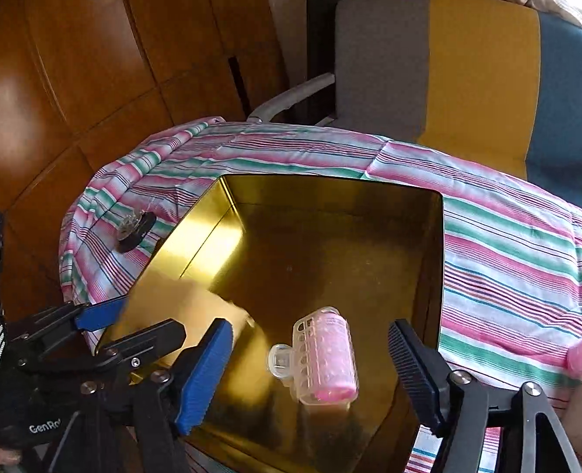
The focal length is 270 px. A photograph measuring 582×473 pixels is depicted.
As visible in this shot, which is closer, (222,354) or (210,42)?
(222,354)

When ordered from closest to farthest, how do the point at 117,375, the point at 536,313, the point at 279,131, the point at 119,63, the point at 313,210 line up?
the point at 117,375 < the point at 536,313 < the point at 313,210 < the point at 279,131 < the point at 119,63

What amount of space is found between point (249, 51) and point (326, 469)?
4.818 feet

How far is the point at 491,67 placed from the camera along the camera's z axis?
51.1cm

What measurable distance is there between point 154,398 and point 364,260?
0.229 m

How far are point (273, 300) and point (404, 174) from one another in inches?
9.60

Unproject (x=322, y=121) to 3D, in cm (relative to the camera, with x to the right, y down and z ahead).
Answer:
(12.8, -49.1, 107.1)

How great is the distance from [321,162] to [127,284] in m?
0.336

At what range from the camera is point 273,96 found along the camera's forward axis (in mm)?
1329

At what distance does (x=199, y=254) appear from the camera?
0.320 metres

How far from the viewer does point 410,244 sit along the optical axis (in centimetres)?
26.0

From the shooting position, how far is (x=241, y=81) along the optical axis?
1135 millimetres

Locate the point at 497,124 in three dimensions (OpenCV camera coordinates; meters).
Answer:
(0.629, -0.362, 0.597)

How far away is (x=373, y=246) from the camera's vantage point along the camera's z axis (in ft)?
0.882

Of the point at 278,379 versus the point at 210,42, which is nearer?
the point at 278,379

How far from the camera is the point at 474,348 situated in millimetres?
172

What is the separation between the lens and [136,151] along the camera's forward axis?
59.6cm

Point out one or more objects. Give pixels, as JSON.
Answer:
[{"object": "clear plastic clip case", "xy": [323, 356]}]
